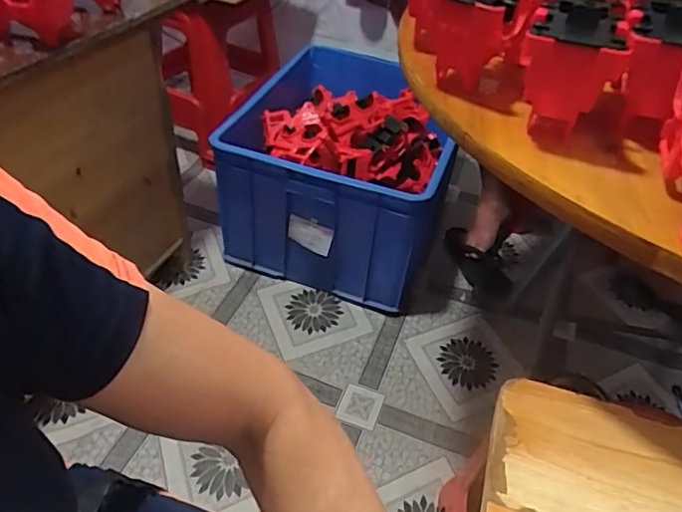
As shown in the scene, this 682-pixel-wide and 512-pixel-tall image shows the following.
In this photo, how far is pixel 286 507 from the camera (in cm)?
33.0

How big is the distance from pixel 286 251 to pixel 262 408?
98.4 cm

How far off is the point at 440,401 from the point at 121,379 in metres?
0.96

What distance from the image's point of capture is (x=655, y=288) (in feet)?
4.49

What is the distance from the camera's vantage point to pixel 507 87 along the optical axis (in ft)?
2.31

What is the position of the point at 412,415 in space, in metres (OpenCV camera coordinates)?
(0.143, 0.318, 1.117)

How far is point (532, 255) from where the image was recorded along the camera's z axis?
4.993 ft

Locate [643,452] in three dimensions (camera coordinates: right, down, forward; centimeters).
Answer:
(25.6, 16.7, 47.5)

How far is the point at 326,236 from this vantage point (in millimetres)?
1231

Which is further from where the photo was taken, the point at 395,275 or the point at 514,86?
the point at 395,275

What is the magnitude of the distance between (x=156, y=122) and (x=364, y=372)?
66.2cm

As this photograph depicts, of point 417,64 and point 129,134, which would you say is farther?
point 129,134

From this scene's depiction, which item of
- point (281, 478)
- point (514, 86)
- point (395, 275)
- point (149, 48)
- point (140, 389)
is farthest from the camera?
point (395, 275)

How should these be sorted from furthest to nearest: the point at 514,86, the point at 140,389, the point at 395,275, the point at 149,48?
the point at 395,275
the point at 149,48
the point at 514,86
the point at 140,389

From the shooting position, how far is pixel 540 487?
17.48 inches

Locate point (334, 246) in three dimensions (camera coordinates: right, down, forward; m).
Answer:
(-0.015, -0.021, 1.242)

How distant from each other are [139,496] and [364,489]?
0.885ft

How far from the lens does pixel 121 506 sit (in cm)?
49.0

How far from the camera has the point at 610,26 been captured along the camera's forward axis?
50.7 centimetres

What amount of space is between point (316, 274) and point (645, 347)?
0.81 m

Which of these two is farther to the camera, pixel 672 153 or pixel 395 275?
pixel 395 275

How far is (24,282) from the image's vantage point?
223 millimetres

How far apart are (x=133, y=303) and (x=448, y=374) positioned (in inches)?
39.64
